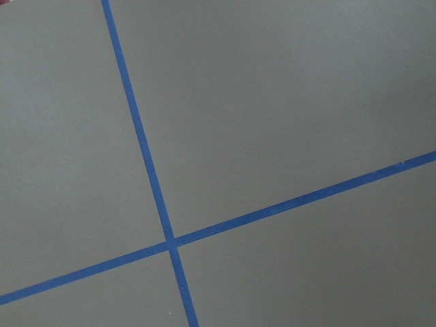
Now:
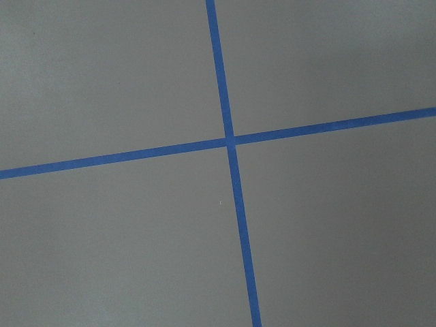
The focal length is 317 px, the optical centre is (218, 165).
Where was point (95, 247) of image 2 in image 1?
out of view
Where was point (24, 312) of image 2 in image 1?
out of view
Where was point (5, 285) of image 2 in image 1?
out of view
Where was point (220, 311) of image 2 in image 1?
out of view
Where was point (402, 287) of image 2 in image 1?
out of view
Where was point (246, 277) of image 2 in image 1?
out of view
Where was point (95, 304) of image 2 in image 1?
out of view
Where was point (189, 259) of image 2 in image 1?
out of view
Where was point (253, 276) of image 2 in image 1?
out of view
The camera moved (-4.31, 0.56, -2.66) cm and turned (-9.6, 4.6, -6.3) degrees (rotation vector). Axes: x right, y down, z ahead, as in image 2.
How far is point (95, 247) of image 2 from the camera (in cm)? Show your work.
Match in image 1: out of view, so can't triangulate
Depth: about 36.0 cm
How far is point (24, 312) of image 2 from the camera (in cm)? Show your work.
Match in image 1: out of view, so can't triangulate
Depth: about 36.0 cm
